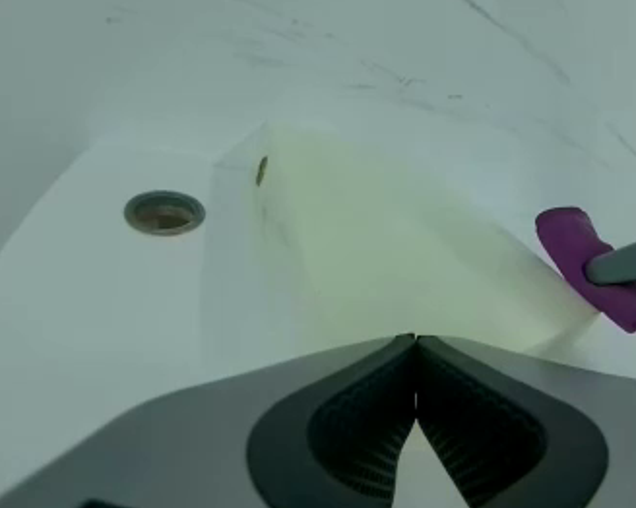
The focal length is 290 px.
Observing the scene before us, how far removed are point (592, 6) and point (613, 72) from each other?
0.220 meters

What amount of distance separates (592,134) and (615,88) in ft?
0.486

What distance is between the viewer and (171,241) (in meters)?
0.243

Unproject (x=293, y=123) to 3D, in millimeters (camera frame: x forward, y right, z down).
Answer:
(343, -36, -156)

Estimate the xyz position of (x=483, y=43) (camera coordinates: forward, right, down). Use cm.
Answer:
(31.0, 22.6, -31.0)

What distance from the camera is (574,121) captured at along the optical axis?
441 millimetres

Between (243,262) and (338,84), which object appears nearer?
(243,262)

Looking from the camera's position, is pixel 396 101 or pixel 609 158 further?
pixel 609 158

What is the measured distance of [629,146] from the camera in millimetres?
564

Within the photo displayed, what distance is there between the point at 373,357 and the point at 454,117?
0.417 m

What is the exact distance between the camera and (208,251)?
245 mm

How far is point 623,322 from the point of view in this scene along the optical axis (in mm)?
163

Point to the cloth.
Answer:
(588, 264)

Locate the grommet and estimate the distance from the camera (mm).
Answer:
[165, 214], 268 mm

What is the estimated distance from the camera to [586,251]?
0.650 ft

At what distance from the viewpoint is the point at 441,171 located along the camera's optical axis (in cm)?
44.0

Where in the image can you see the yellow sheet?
(379, 241)

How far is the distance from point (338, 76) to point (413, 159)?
0.175 m

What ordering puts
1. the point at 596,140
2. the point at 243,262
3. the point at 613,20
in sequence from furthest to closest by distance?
the point at 596,140 > the point at 613,20 > the point at 243,262

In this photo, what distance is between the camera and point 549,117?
1.378 feet
